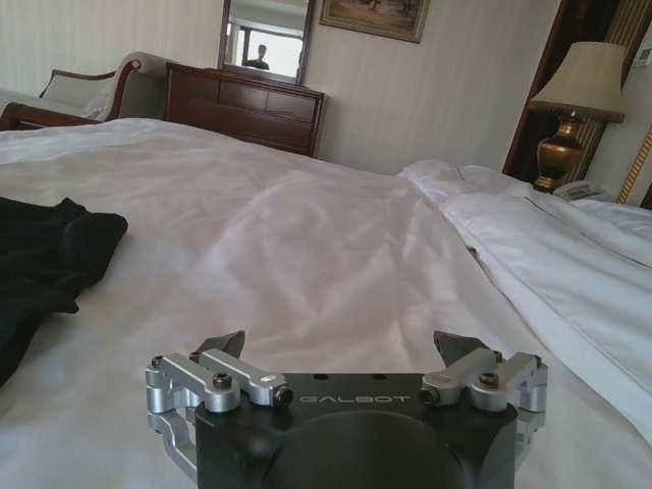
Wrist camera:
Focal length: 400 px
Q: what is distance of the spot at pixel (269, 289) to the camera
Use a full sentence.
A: The spot at pixel (269, 289) lies at roughly 45.0 centimeters from the camera.
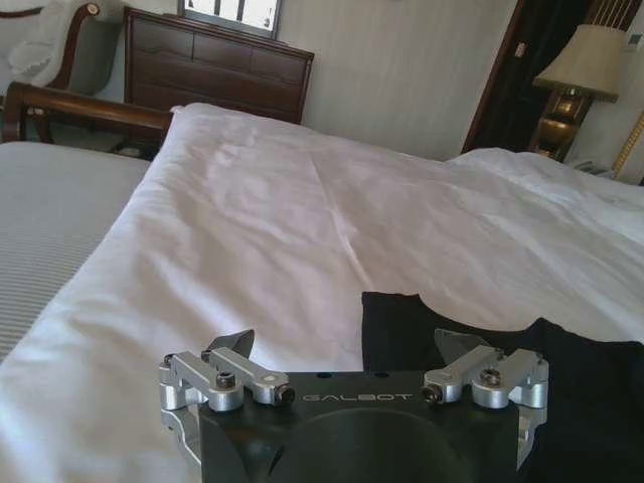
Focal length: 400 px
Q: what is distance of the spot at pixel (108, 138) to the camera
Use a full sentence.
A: The spot at pixel (108, 138) lies at roughly 277.3 centimeters from the camera.
